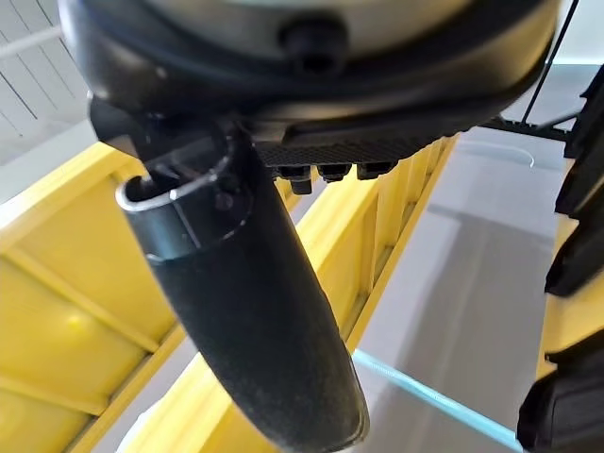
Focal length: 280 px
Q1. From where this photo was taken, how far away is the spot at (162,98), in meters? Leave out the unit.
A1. 0.050

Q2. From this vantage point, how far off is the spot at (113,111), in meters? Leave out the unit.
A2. 0.055

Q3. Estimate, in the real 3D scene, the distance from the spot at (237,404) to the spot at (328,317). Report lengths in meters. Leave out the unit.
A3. 0.038

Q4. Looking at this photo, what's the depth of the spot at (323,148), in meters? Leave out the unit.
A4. 0.067

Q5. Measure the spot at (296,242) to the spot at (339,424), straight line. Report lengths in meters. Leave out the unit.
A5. 0.066

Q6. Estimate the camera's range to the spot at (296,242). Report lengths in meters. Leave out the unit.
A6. 0.073

